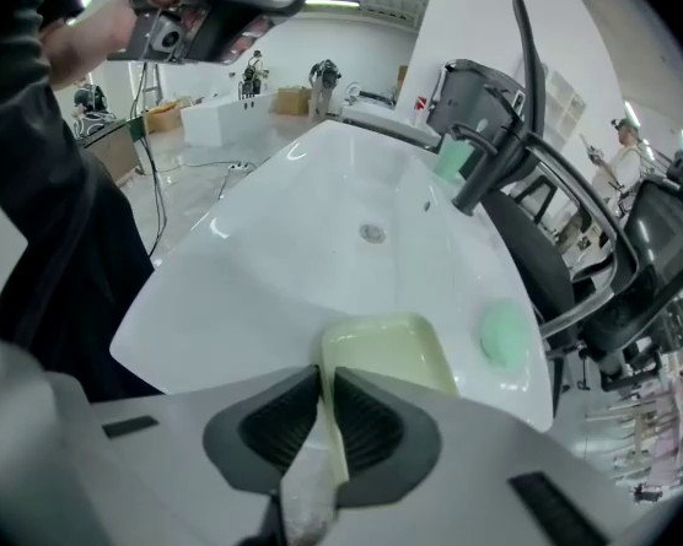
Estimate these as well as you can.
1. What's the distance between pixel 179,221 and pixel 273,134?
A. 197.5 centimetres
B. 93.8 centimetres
A
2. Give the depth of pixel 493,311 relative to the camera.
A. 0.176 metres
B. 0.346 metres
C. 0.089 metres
A
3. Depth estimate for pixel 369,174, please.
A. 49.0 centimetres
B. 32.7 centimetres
A
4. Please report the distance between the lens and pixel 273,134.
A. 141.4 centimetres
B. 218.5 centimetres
B
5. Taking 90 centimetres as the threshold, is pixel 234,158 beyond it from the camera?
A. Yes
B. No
A
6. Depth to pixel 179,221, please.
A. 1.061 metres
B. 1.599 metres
A
